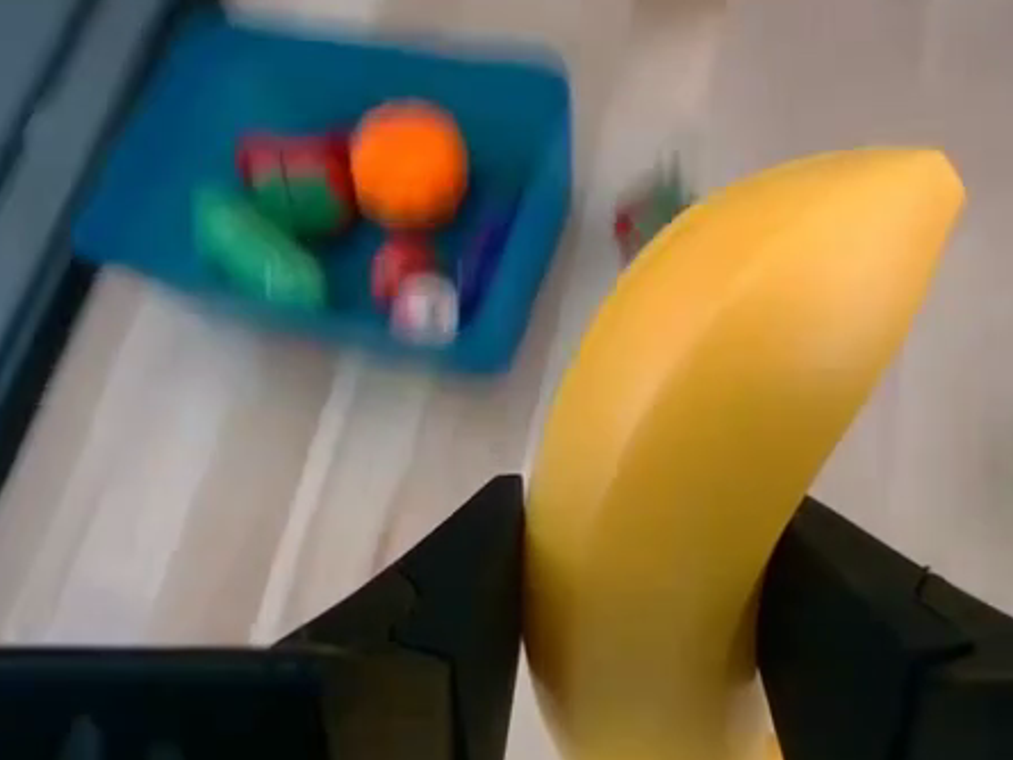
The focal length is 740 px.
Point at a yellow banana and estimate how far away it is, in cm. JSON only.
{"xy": [750, 328], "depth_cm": 6.9}
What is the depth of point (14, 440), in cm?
34.0
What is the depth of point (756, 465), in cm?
7.4
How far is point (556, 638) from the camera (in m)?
0.083
